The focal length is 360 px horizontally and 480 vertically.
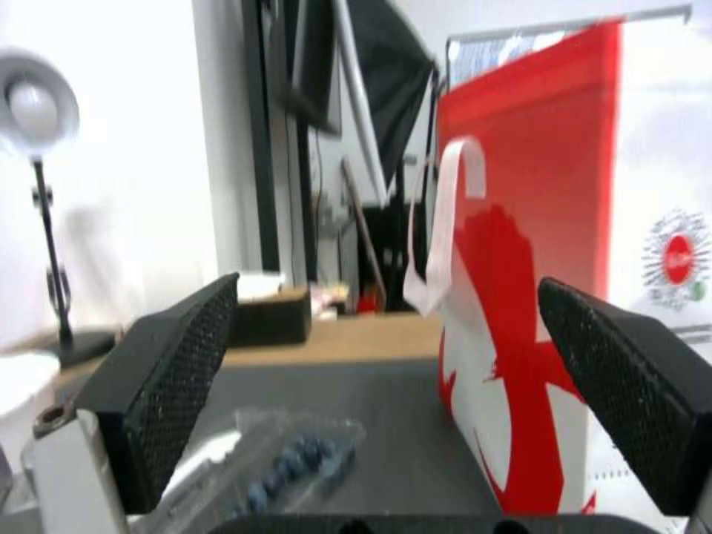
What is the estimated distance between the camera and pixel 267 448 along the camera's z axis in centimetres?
44.7

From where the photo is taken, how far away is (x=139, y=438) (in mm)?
68

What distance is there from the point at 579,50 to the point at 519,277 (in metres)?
0.111

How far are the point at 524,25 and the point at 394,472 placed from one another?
275.8 centimetres

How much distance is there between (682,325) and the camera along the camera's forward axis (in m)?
0.208

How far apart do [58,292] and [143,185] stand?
24.6 centimetres

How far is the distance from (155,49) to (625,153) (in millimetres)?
929

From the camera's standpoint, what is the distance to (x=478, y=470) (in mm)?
388

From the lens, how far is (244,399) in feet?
1.845

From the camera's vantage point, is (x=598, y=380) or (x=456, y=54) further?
(x=456, y=54)

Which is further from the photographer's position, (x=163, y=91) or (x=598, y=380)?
(x=163, y=91)

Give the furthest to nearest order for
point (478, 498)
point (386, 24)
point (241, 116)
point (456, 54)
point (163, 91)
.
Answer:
point (456, 54)
point (386, 24)
point (241, 116)
point (163, 91)
point (478, 498)

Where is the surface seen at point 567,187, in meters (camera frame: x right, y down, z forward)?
(0.122, -0.038, 0.210)

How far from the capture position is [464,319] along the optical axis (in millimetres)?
335

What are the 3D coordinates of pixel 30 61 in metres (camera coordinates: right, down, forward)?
(-0.518, -0.251, 0.562)

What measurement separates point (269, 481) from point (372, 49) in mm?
1177

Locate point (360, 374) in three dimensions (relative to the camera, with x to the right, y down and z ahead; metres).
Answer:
(0.003, 0.128, 0.609)

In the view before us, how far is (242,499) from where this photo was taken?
376 millimetres

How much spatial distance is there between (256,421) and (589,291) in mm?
430

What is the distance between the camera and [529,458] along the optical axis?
266mm

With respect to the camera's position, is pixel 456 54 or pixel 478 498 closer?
pixel 478 498

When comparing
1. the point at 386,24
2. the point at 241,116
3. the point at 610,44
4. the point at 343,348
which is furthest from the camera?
the point at 386,24

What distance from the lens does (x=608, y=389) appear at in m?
0.090
